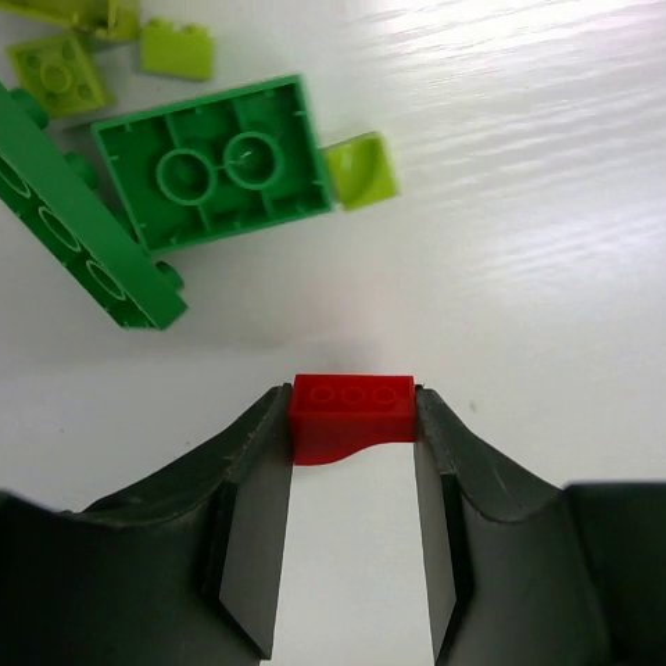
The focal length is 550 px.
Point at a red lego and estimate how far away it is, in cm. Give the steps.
Location: (343, 415)
Endpoints: (352, 375), (352, 454)
Size in the image = 454 − 375 = 79 px
True size ≈ 2.0 cm
Depth = focal length × true size / size in the image = 550 × 2.0 / 79 = 13.9 cm
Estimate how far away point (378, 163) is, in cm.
14.2
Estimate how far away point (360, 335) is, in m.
0.175
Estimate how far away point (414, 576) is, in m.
0.233
